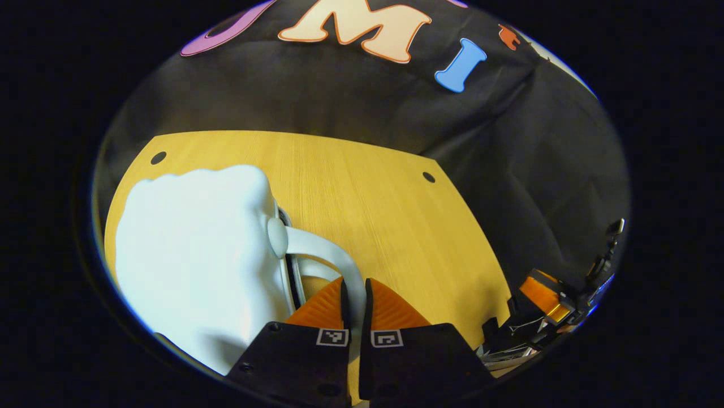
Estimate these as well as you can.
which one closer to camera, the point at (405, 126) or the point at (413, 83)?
The point at (413, 83) is nearer the lens.

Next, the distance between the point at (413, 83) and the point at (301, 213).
Close to 47.3 cm.

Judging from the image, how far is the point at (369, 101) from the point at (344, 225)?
Close to 37.2 cm.

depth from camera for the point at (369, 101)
About 41.0 cm.

